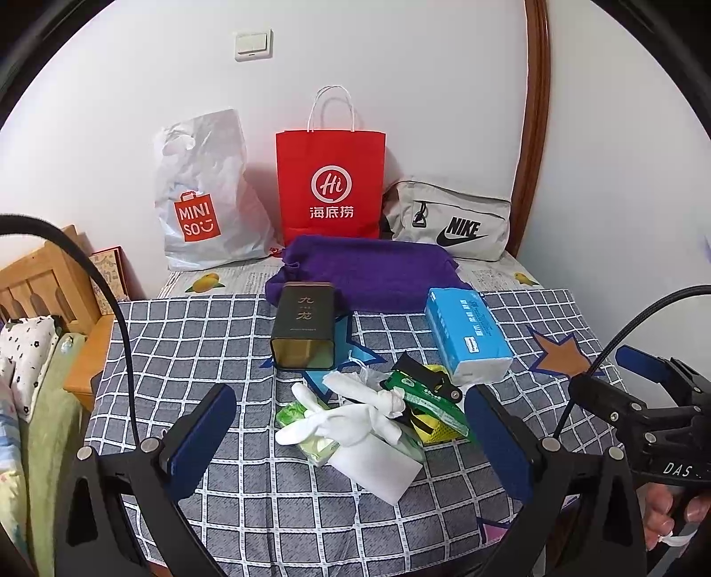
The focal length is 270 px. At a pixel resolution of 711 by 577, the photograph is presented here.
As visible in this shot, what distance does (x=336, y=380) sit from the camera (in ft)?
0.86

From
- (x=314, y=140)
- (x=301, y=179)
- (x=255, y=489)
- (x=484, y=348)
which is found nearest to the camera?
(x=255, y=489)

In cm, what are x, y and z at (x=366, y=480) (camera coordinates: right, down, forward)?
(1.5, 16.1, 22.1)

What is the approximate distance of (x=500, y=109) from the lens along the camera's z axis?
54.9 centimetres

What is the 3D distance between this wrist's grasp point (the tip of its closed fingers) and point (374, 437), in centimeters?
14.5

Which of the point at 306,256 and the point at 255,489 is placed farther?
the point at 306,256

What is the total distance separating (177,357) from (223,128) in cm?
39.4

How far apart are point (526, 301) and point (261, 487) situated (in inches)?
22.44

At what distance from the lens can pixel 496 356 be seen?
0.31m

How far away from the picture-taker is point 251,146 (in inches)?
21.65

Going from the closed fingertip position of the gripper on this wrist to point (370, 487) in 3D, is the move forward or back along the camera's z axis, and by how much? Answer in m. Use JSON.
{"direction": "forward", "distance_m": 0.086}

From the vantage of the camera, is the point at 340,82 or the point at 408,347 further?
the point at 340,82

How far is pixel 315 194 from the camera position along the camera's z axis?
545 millimetres

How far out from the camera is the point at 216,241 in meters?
0.48

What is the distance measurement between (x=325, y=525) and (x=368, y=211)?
22.69 inches

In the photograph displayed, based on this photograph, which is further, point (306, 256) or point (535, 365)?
point (306, 256)

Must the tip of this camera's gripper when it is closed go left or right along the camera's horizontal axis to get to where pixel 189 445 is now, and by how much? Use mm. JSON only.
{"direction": "left", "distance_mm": 49}

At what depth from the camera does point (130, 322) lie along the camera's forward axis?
1.249 feet

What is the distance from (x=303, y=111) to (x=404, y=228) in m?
0.38

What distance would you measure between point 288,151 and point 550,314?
646 millimetres

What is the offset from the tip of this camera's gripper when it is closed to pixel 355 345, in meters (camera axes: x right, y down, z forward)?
(0.007, 0.019, 0.266)

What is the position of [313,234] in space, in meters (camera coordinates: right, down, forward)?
(-0.086, -0.171, 0.605)

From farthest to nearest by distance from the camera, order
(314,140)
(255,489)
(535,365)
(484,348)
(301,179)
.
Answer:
(301,179) → (314,140) → (535,365) → (484,348) → (255,489)

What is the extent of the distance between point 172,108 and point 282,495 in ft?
2.67

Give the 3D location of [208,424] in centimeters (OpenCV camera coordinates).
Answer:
(-4.9, 4.0, 7.9)

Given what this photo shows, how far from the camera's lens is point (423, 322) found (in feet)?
1.47

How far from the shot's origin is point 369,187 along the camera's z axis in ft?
1.80
